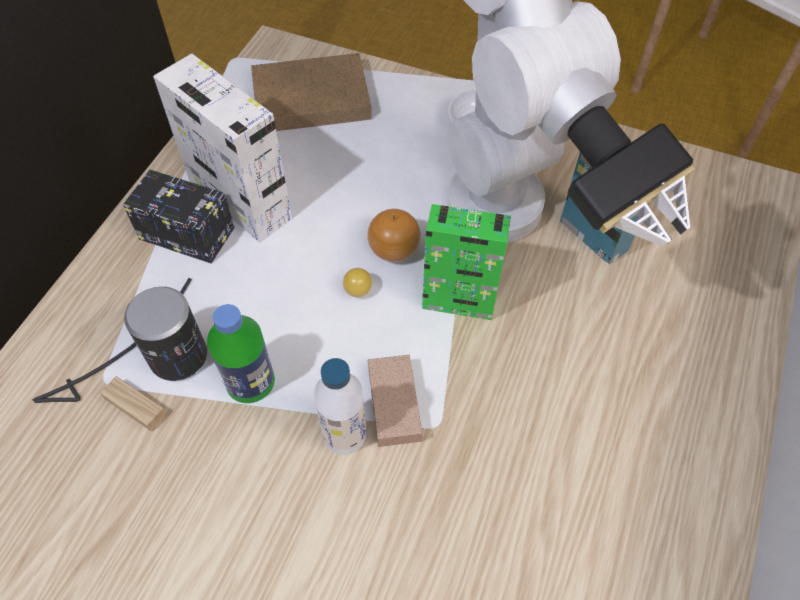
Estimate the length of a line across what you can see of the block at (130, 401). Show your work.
Physical span ≈ 8.1 cm
Endpoints: (107, 385), (160, 421)
Span in pixels = √((160 − 107)² + (421 − 385)²) = 64 px
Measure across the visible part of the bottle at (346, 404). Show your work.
Physical span ≈ 4.9 cm
Endpoints: (317, 410), (362, 401)
Span in pixels = √((362 − 317)² + (410 − 401)²) = 46 px
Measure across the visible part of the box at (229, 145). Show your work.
Physical span ≈ 24.7 cm
Endpoints: (201, 61), (262, 240)
Span in pixels = √((262 − 201)² + (240 − 61)²) = 189 px
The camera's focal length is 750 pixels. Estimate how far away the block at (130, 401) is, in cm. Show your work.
Depth = focal length × physical span ÷ span in pixels = 750 × 8.1 ÷ 64 = 94.9 cm
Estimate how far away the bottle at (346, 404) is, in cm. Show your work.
Depth = focal length × physical span ÷ span in pixels = 750 × 4.9 ÷ 46 = 79.9 cm
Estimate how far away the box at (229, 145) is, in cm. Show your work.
Depth = focal length × physical span ÷ span in pixels = 750 × 24.7 ÷ 189 = 98.0 cm
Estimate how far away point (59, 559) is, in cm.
82.2
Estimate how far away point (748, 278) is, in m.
1.030
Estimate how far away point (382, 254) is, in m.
1.006
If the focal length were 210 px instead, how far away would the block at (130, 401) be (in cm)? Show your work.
Depth = focal length × physical span ÷ span in pixels = 210 × 8.1 ÷ 64 = 26.6 cm
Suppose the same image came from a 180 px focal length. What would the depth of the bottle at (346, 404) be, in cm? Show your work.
Depth = focal length × physical span ÷ span in pixels = 180 × 4.9 ÷ 46 = 19.2 cm
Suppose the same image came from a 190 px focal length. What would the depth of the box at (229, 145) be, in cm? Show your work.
Depth = focal length × physical span ÷ span in pixels = 190 × 24.7 ÷ 189 = 24.8 cm
